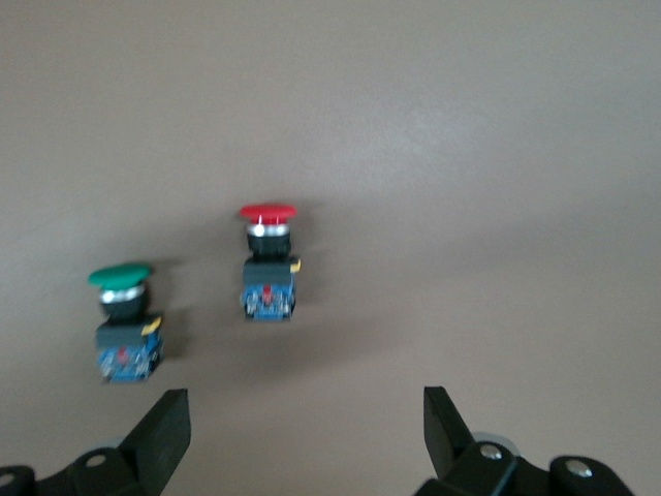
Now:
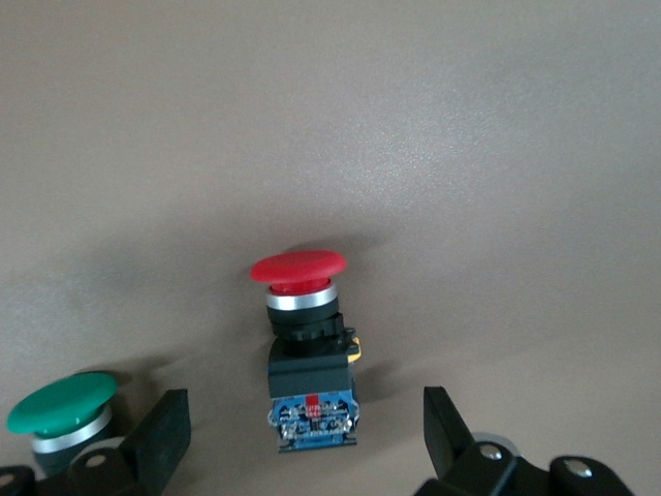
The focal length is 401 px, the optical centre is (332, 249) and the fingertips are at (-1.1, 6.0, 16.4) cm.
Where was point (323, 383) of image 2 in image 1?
[275, 281]
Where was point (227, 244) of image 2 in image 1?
[226, 193]
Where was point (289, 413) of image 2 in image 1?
[252, 297]
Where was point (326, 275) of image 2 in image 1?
[284, 217]
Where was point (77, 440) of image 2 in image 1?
[127, 299]
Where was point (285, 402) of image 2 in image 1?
[251, 290]
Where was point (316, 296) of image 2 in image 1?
[276, 229]
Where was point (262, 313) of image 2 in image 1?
[243, 239]
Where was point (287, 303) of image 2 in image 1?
[258, 231]
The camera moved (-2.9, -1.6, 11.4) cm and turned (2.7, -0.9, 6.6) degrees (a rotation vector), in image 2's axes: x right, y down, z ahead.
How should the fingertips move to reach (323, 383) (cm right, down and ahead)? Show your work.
Match in image 1: (275, 281)
Lens distortion: small
With the camera's turn undone = (275, 281) rotated by (-2.7, 0.9, -6.6) degrees = (286, 306)
Parallax in y = 306 - 383 = -77 px
Pixels from centre = 306 - 249 = 57 px
Depth = (focal length · move down - pixels from centre · move ahead) / parallax = (401 · (-1.6) - 57 · 11.4) / (-77) = (-641.6 - 649.8) / (-77) = -1291.4 / (-77) = 16.8 cm
Right of the camera = (x - centre x) · depth / focal length = (323 - 332) · 16.8 / 401 = -0.4 cm
Down from the camera = (y - centre y) · depth / focal length = (383 - 249) · 16.8 / 401 = 5.6 cm
Offset = (right, down, depth) - fingertips = (-0.4, 5.6, 16.8) - (-1.1, 6.0, 16.4) = (0.7, -0.4, 0.4) cm
Would the fingertips close on that exact spot? yes
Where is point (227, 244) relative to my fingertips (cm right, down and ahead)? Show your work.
Match in image 1: (226, 193)
Lens distortion: small
With the camera's turn undone = (226, 193) rotated by (-2.7, 0.9, -6.6) degrees = (229, 224)
Parallax in y = 224 - 244 = -20 px
Pixels from centre = 224 - 249 = -25 px
Depth = (focal length · move down - pixels from centre · move ahead) / parallax = (401 · (-1.6) - (-25) · 11.4) / (-20) = (-641.6 - (-285)) / (-20) = -356.6 / (-20) = 17.8 cm
Right of the camera = (x - centre x) · depth / focal length = (227 - 332) · 17.8 / 401 = -4.7 cm
Down from the camera = (y - centre y) · depth / focal length = (244 - 249) · 17.8 / 401 = -0.2 cm
Offset = (right, down, depth) - fingertips = (-4.7, -0.2, 17.8) - (-1.1, 6.0, 16.4) = (-3.6, -6.2, 1.4) cm
Would the fingertips close on that exact spot? no
